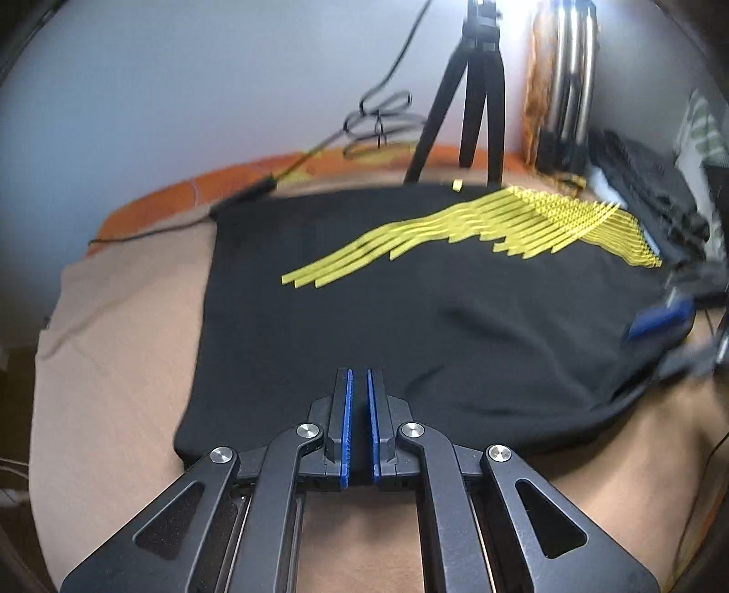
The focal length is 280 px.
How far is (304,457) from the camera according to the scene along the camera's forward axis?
0.223 ft

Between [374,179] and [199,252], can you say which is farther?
[374,179]

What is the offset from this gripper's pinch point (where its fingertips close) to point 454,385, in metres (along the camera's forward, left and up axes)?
(-0.011, -0.045, -0.004)

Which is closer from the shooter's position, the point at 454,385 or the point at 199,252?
the point at 454,385

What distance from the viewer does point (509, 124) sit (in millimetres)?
270

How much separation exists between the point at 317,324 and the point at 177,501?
0.112 metres

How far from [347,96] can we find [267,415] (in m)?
0.317

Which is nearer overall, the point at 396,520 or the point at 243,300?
the point at 396,520

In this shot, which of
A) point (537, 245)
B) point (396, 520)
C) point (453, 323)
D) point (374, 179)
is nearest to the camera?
point (396, 520)

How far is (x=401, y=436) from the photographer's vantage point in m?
0.072

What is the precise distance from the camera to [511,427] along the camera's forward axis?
3.96 inches

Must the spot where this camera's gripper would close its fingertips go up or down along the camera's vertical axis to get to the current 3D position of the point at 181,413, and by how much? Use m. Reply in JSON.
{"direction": "down", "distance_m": 0.028}

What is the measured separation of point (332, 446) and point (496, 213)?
20.4 centimetres

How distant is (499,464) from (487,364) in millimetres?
72

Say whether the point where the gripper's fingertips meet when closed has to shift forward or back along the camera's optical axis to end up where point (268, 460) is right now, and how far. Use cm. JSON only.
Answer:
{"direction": "back", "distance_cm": 6.9}

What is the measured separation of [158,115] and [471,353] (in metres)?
0.385

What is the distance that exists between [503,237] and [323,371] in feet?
0.513

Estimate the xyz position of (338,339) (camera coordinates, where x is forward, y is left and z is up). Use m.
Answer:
(0.140, 0.009, -0.019)

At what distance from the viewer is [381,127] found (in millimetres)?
291

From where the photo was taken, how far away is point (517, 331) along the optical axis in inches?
5.07

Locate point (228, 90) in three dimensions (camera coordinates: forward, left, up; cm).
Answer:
(21.4, 14.0, 23.1)

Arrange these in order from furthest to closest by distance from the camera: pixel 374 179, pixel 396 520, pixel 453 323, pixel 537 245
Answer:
pixel 374 179, pixel 537 245, pixel 453 323, pixel 396 520

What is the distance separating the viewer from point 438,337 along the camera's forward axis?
135mm

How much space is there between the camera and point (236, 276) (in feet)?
0.572

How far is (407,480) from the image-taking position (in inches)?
2.44

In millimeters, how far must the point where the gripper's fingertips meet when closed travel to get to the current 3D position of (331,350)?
17

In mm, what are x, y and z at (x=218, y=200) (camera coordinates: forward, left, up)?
(239, 137, 101)
